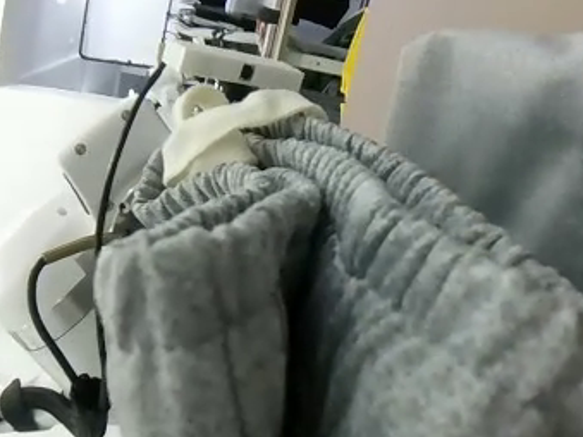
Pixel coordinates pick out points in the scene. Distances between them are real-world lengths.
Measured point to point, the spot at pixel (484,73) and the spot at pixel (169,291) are 196 millimetres apart.
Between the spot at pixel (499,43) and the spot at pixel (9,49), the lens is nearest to the spot at pixel (499,43).
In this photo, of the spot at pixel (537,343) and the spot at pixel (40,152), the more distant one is the spot at pixel (40,152).
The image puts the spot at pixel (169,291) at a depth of 86 millimetres.
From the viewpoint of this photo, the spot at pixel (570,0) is 257 millimetres away.
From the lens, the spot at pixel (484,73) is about 242 millimetres away.
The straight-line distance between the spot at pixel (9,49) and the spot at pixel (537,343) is 4416 millimetres.
